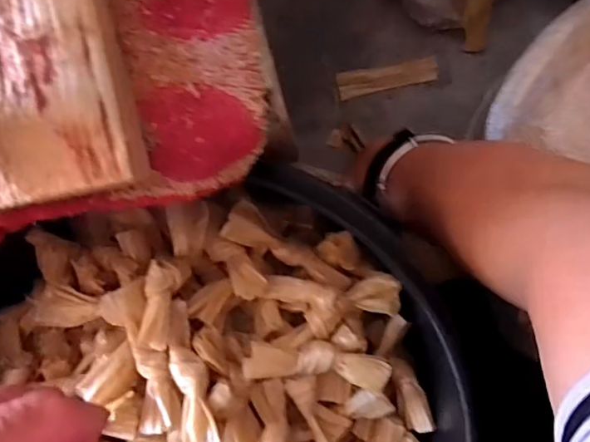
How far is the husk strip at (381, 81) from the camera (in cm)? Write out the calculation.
Opposite edges: (338, 88), (438, 66)
Real size: about 11.9 cm
Size in the image = sqrt((438 - 338)^2 + (88 - 66)^2) = 102 px
Focal length: about 520 px
Distance = focal length * real size / size in the image = 520 * 11.9 / 102 = 60.7 cm
